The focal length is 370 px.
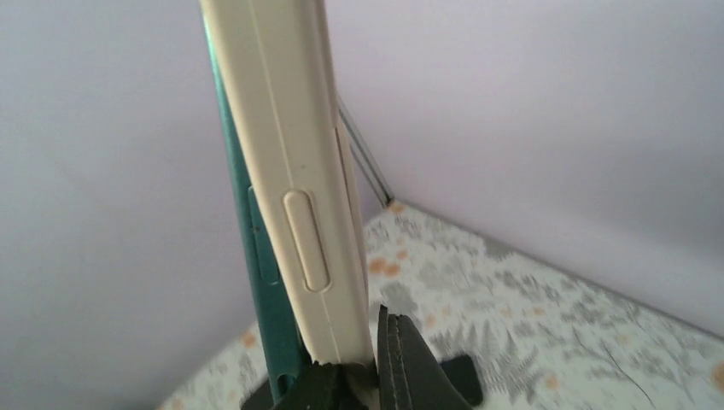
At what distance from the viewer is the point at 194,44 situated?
1.989ft

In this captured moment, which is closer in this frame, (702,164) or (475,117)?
(702,164)

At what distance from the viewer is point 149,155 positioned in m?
0.620

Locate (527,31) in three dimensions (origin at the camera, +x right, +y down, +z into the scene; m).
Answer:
(0.143, -0.155, 0.317)

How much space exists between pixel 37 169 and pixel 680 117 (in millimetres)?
782

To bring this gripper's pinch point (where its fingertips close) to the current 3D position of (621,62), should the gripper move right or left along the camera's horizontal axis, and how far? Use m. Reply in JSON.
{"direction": "right", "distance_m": 0.194}

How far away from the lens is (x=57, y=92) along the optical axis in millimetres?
536

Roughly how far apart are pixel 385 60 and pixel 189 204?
436mm

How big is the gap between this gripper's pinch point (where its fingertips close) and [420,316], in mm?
502

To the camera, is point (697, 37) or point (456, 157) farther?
point (456, 157)

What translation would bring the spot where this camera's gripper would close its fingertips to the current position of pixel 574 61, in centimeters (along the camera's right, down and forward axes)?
(17.4, -15.7, 20.8)

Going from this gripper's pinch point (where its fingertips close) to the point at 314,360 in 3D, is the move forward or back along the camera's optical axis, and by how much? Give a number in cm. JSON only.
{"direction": "back", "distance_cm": 2.9}

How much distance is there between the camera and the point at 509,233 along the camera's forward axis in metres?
0.570

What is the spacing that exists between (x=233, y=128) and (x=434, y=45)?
423mm

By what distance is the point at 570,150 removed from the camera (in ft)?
1.207

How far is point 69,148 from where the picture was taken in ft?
1.843

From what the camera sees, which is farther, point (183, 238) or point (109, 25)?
point (183, 238)

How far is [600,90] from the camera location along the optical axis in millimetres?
302

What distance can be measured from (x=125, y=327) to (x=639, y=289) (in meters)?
0.817

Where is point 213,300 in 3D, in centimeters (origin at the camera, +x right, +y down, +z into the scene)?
(-30.7, 18.8, 74.9)

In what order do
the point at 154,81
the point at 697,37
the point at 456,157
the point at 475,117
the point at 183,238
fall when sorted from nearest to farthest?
the point at 697,37 → the point at 475,117 → the point at 456,157 → the point at 154,81 → the point at 183,238

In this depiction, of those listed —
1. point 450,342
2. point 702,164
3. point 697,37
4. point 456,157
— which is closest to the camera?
point 697,37

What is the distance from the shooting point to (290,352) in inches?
2.68

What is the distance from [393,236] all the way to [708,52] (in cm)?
56.3

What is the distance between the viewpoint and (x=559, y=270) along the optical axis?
20.48 inches

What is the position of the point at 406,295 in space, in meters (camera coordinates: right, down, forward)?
(0.073, 0.147, 0.615)

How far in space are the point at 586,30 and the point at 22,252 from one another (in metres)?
0.791
